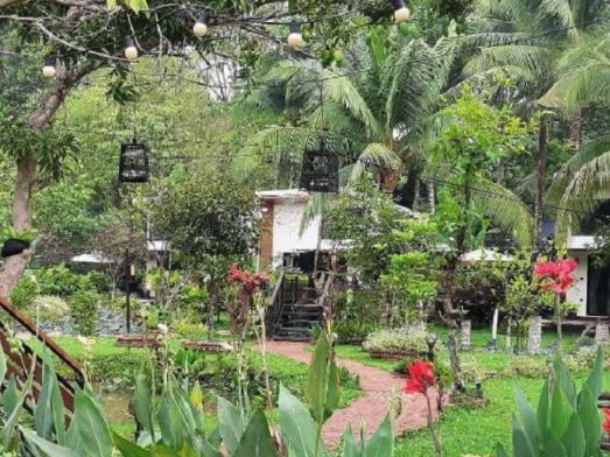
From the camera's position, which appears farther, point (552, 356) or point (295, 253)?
point (295, 253)

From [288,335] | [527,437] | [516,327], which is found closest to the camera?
[527,437]

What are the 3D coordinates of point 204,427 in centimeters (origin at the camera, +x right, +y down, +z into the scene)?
(-25, 49, 257)

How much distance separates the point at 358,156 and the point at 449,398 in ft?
27.4

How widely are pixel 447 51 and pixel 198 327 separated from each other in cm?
592

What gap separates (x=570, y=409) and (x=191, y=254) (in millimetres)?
9447

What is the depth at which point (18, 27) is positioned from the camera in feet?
20.5

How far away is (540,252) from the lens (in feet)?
36.7

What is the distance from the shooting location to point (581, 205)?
44.4 feet

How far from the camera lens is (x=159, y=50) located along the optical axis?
5472mm

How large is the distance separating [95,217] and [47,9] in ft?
33.5

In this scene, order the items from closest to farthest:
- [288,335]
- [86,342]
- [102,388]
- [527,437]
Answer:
[527,437], [102,388], [86,342], [288,335]

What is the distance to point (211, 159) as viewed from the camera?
14.7 meters

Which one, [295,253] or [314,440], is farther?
[295,253]

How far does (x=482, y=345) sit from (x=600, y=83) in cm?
308

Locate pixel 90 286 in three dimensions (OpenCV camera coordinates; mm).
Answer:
(-2517, 673, 12213)

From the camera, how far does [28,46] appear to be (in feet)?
23.1

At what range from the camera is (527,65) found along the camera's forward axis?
1414 centimetres

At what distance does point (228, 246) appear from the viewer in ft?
37.2

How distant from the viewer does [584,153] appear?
13.7 metres

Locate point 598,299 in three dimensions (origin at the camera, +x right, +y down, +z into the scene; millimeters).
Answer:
(3751, 932, 14261)

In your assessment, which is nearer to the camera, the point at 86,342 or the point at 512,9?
the point at 86,342

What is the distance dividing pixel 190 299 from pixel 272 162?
18.2 ft
